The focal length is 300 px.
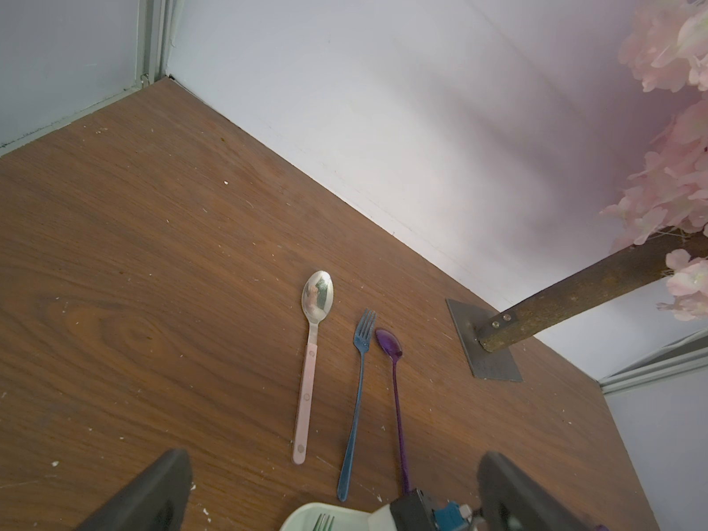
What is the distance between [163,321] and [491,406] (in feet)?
1.65

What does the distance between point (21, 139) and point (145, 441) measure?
1.113ft

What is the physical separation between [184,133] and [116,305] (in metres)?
0.30

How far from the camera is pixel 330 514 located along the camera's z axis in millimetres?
255

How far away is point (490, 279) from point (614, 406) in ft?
1.75

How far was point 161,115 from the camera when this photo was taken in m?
0.44

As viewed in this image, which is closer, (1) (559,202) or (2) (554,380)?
(1) (559,202)

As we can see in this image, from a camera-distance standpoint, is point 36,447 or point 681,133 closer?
point 36,447

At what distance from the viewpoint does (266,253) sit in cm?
40.8

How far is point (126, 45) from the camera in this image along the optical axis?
407 millimetres

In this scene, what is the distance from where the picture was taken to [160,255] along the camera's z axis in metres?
0.32

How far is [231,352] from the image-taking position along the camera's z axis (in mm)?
299

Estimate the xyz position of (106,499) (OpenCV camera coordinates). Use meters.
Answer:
(-0.174, 0.153, 0.184)

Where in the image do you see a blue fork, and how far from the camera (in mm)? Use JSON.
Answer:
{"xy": [359, 399], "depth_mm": 351}

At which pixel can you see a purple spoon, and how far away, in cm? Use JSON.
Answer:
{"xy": [393, 367], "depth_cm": 41.0}

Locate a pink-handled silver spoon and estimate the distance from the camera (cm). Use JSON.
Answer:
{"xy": [316, 322], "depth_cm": 37.0}

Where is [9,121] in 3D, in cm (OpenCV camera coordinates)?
(-35.5, -13.9, 29.2)

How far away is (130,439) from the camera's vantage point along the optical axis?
0.21 metres

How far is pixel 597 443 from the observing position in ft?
2.11

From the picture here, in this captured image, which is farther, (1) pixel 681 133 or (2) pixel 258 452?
(1) pixel 681 133
